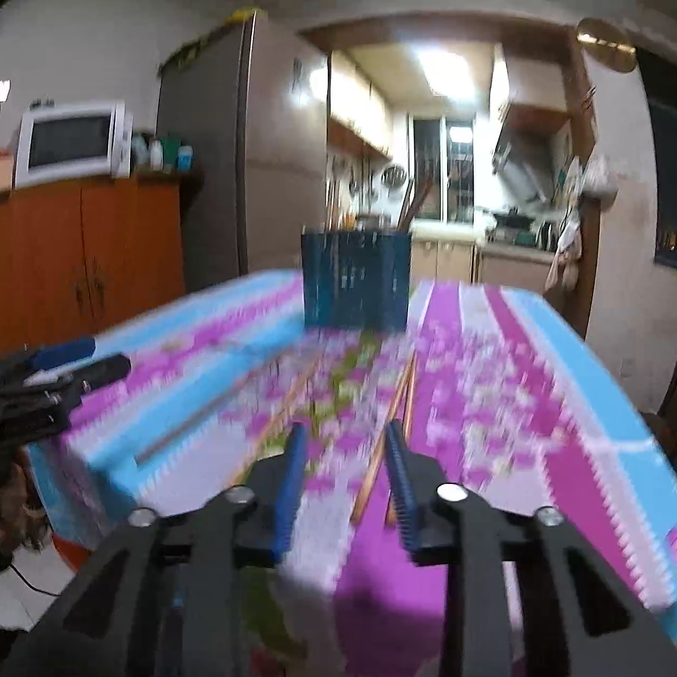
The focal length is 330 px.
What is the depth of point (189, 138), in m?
1.00
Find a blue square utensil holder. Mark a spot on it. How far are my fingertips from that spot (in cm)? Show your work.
Where the fingertips would meet: at (349, 444), depth: about 12.9 cm
Blue square utensil holder: at (355, 274), depth: about 40.5 cm
Forward = object depth - fingertip depth = 40.5 - 12.9 = 27.6 cm
Right of the fingertips: about 1.0 cm
Down from the fingertips: about -13.7 cm
Straight-line distance = sqrt(forward^2 + right^2 + down^2) = sqrt(27.6^2 + 1.0^2 + (-13.7)^2) = 30.8 cm
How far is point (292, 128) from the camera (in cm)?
108.0
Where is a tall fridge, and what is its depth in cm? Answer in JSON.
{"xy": [248, 112], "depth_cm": 86.1}
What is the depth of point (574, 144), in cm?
112.7
